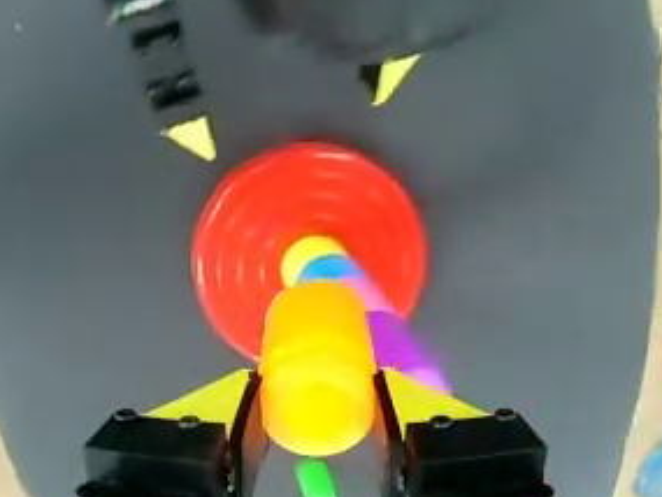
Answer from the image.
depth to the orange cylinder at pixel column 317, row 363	101 millimetres
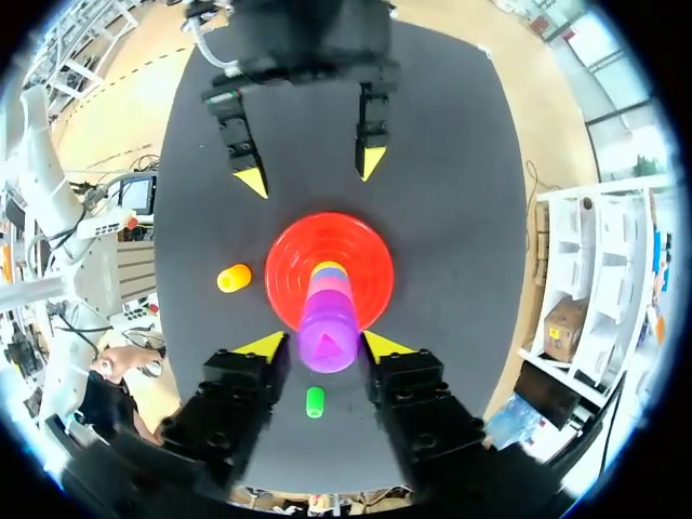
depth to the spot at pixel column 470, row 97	288 millimetres
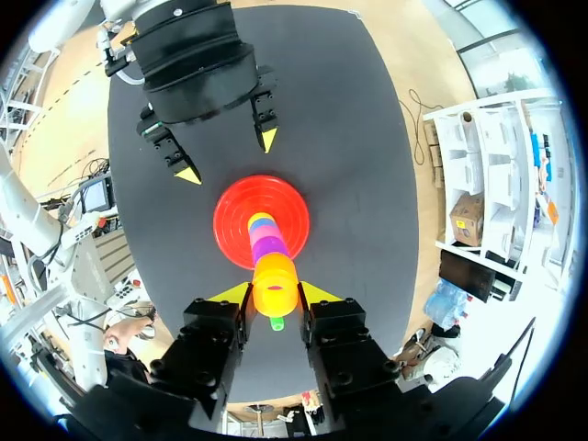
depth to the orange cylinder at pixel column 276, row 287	100 millimetres
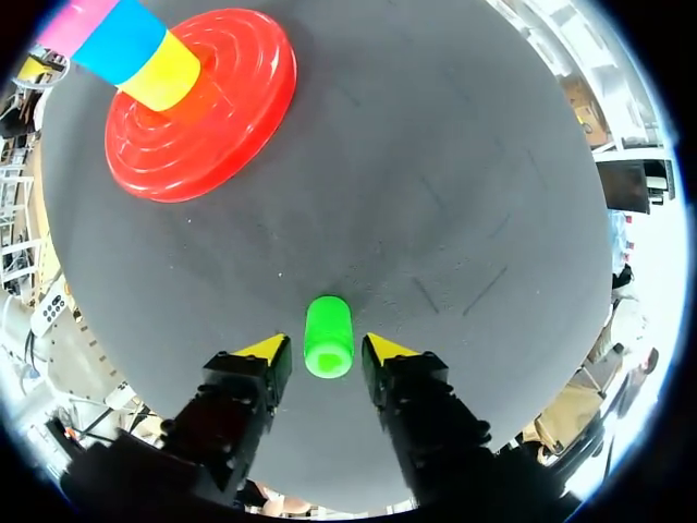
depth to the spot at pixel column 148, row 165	108 millimetres
